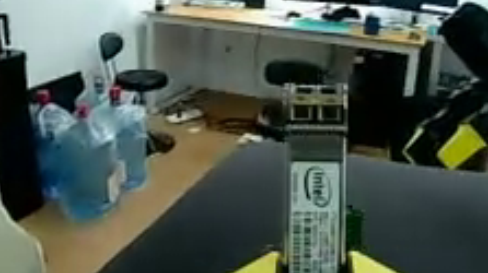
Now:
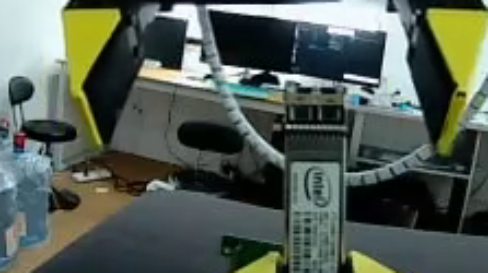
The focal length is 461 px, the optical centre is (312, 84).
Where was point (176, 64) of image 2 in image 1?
[259, 3]
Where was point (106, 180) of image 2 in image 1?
[198, 119]
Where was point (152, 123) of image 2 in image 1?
[240, 62]
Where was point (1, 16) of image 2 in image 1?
out of view
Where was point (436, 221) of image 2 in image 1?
out of view
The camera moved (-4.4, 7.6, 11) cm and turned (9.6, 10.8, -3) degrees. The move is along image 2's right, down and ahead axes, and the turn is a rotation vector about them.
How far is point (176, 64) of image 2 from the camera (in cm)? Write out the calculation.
Match in image 1: (259, 3)
Lens distortion: small
Corrected for the turn = (259, 3) rotated by (-9.6, -10.8, 3) degrees = (172, 75)
Disparity in y = 75 - 64 = 11 px
Pixels from centre = 75 - 84 = -9 px
Depth = (focal length · move down - pixels from centre · move ahead) / disparity = (461 · 7.6 - (-9) · 11) / 11 = (3503.6 - (-99)) / 11 = 3602.6 / 11 = 327.5 cm
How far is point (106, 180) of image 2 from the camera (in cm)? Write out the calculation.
Match in image 1: (198, 119)
Lens distortion: too large to triangulate
Estimated depth ≈ 273.4 cm
